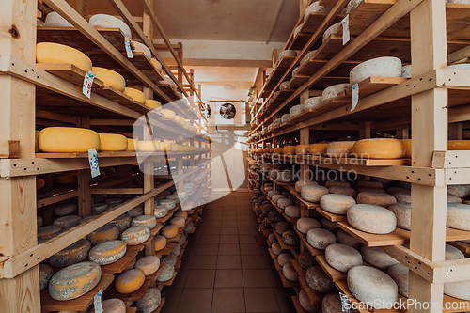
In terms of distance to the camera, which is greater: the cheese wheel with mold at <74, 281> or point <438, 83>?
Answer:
cheese wheel with mold at <74, 281>
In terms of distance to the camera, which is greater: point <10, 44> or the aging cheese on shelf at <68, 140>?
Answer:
aging cheese on shelf at <68, 140>
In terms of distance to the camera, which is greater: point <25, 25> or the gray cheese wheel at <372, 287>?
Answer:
gray cheese wheel at <372, 287>
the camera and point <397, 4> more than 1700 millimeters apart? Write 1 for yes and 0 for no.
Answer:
0
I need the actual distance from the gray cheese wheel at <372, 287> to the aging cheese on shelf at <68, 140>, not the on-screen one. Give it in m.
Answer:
1.453
